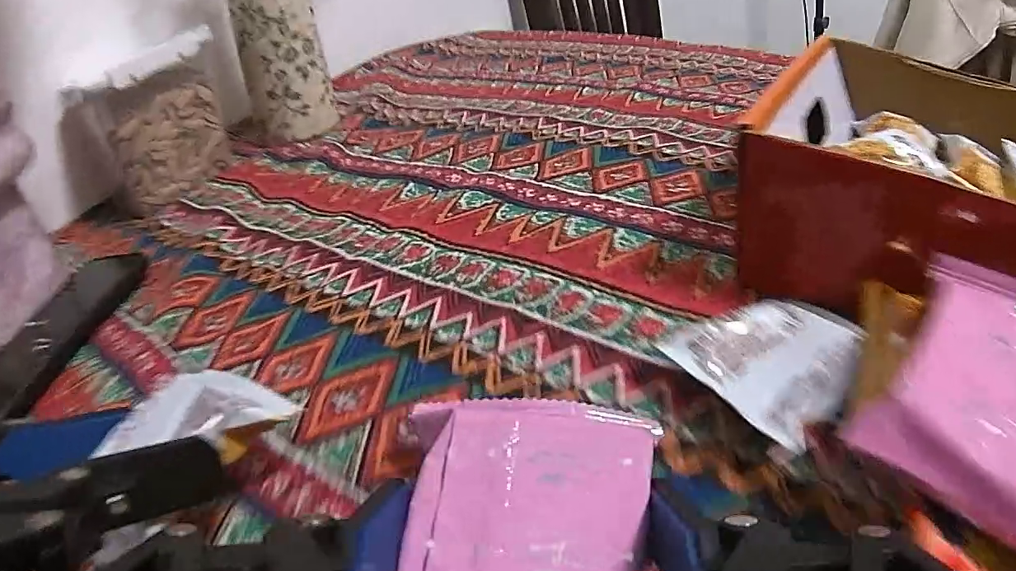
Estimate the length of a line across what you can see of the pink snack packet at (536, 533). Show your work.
Actual size ≈ 4.9 cm
Opposite edges: (401, 542), (646, 526)
Size in the image = √((646 - 401)² + (542 - 526)²) = 246 px
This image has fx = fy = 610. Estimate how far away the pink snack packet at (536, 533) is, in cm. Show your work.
Depth = focal length × actual size / size in the image = 610 × 4.9 / 246 = 12.2 cm
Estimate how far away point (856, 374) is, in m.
0.174
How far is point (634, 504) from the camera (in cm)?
12.1
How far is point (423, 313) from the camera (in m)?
0.256
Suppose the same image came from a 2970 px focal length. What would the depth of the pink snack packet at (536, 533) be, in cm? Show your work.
Depth = focal length × actual size / size in the image = 2970 × 4.9 / 246 = 59.2 cm
